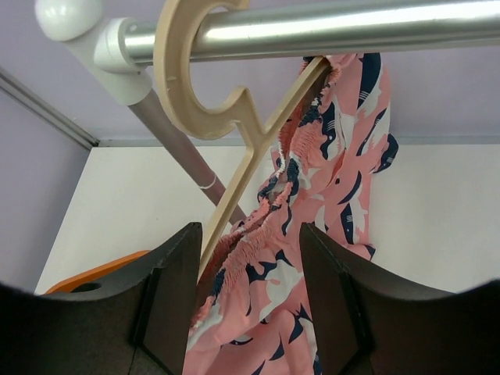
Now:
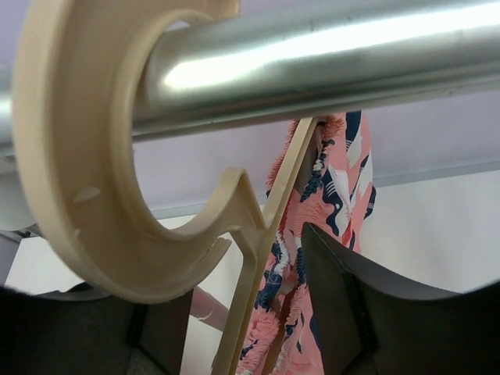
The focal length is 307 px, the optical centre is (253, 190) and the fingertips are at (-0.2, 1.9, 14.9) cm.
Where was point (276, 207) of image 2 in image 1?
[273, 122]
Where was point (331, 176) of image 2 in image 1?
[335, 116]
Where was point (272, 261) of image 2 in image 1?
[274, 170]
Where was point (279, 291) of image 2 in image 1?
[274, 188]
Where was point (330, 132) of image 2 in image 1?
[330, 78]
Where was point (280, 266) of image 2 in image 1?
[278, 171]
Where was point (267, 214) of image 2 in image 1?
[267, 125]
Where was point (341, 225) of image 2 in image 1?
[331, 153]
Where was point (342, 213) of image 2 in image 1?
[334, 144]
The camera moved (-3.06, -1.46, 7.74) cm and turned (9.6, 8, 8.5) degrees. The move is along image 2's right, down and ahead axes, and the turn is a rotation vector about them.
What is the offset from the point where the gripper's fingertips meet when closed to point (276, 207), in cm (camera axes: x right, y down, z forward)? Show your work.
Same point in image 1: (273, 122)
Lens distortion: small
Without the rotation = (273, 122) rotated by (-9.6, -8, -8.5) degrees = (224, 175)
Disparity in x = 224 − 276 = -52 px
Pixels from centre = 224 − 253 = -29 px
Depth = (focal length × move right − pixels from centre × move ahead) ÷ disparity = (307 × (-3.06) − (-29) × 7.74) ÷ (-52) = (-939.42 − (-224.46)) ÷ (-52) = -714.96 ÷ (-52) = 13.7 cm
Right of the camera = (x − centre x) × depth ÷ focal length = (276 − 253) × 13.7 ÷ 307 = 1.0 cm
Down from the camera = (y − centre y) × depth ÷ focal length = (207 − 190) × 13.7 ÷ 307 = 0.8 cm
Offset = (right, down, depth) − fingertips = (1.0, 0.8, 13.7) − (-0.2, 1.9, 14.9) = (1.2, -1.1, -1.2) cm
Is that point where the fingertips would close? maybe
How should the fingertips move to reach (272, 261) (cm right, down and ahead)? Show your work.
Same point in image 1: (274, 170)
Lens distortion: small
Without the rotation = (274, 170) rotated by (-9.6, -8, -8.5) degrees = (232, 222)
Disparity in x = 232 − 272 = -40 px
Pixels from centre = 232 − 253 = -21 px
Depth = (focal length × move right − pixels from centre × move ahead) ÷ disparity = (307 × (-3.06) − (-21) × 7.74) ÷ (-40) = (-939.42 − (-162.54)) ÷ (-40) = -776.88 ÷ (-40) = 19.4 cm
Right of the camera = (x − centre x) × depth ÷ focal length = (272 − 253) × 19.4 ÷ 307 = 1.2 cm
Down from the camera = (y − centre y) × depth ÷ focal length = (261 − 190) × 19.4 ÷ 307 = 4.5 cm
Offset = (right, down, depth) − fingertips = (1.2, 4.5, 19.4) − (-0.2, 1.9, 14.9) = (1.4, 2.6, 4.5) cm
Is that point where the fingertips would close? no
